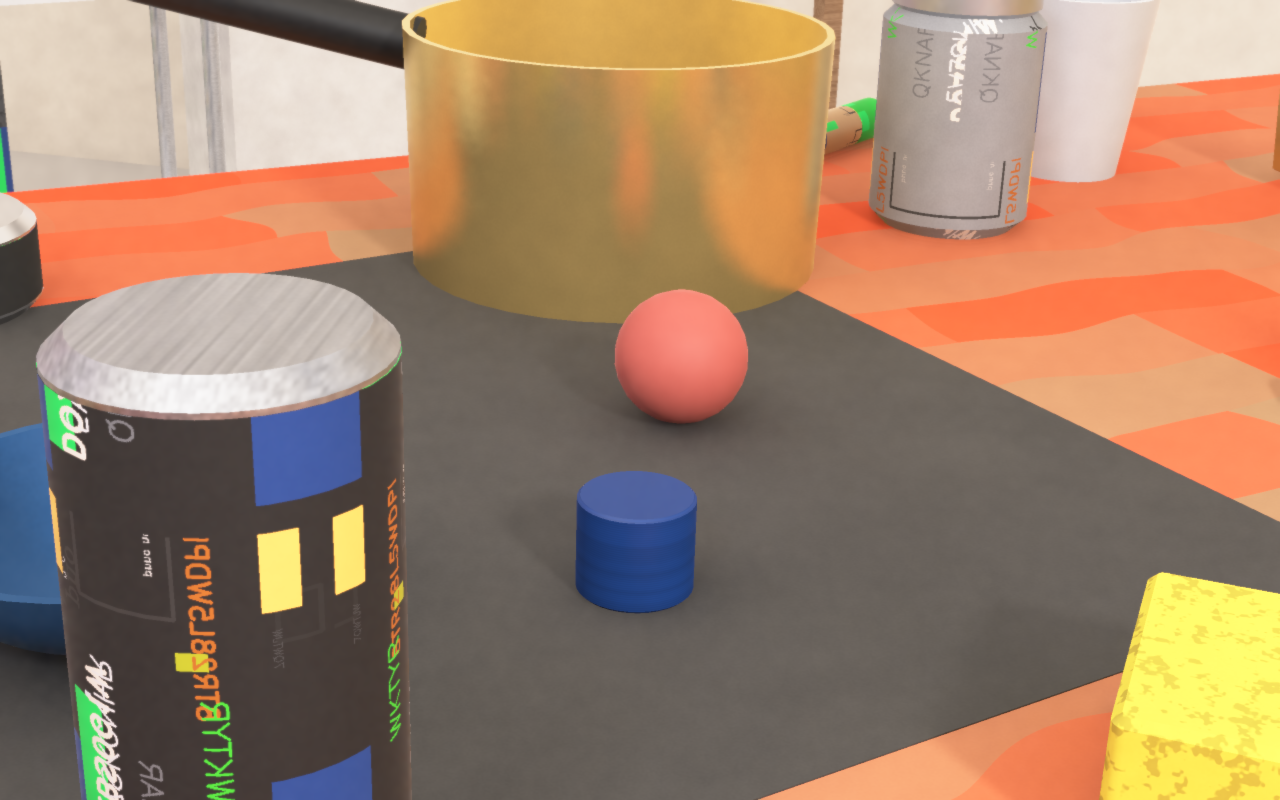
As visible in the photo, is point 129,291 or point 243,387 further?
point 129,291

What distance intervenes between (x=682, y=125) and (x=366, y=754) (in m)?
0.400

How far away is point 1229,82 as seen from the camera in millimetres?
1112

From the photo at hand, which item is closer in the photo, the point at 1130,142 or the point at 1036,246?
the point at 1036,246

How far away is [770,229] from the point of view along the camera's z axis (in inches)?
26.84

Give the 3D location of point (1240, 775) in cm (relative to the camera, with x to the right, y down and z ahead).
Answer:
(11.7, 7.3, 35.0)

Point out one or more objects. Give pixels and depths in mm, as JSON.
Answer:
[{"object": "pot", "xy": [593, 144], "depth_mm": 643}]

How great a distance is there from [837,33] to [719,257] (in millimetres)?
2176

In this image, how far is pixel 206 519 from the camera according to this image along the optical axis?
251 millimetres

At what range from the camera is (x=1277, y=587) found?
1.602ft

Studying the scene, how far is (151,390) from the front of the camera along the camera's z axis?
0.808ft

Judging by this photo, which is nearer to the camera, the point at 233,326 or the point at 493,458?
the point at 233,326

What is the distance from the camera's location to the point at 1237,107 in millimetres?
1046

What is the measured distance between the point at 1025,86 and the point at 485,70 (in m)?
0.247

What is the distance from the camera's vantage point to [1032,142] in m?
0.782

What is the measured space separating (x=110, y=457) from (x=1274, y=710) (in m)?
0.235

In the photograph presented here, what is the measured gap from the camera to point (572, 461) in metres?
0.552

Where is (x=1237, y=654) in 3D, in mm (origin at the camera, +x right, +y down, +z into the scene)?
(126, 54, 381)
